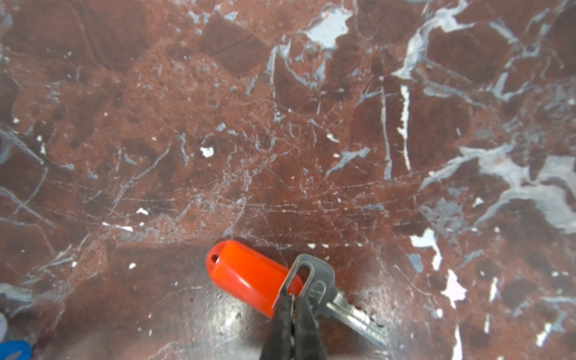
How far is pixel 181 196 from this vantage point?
0.111 m

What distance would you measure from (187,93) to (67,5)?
7.6cm

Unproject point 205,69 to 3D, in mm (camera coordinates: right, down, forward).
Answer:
(-40, -50, 109)

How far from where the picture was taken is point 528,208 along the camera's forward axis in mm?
99

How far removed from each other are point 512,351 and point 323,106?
0.433 feet

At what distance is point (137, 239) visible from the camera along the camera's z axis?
0.371 ft

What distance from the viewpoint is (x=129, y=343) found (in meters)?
0.114

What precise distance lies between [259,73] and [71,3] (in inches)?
4.01

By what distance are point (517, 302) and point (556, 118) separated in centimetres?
7.7

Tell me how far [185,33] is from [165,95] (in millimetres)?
30

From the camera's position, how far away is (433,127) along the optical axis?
0.334 ft

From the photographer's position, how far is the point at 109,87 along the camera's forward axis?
0.113 m

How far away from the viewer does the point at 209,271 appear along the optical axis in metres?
0.106

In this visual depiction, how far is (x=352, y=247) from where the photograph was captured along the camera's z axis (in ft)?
0.345

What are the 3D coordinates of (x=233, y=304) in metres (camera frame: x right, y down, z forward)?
(-0.026, 0.056, 0.110)

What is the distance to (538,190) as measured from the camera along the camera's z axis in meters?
0.099

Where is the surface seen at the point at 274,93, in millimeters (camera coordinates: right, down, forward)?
(-6, -38, 107)

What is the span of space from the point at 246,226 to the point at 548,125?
14.0 centimetres
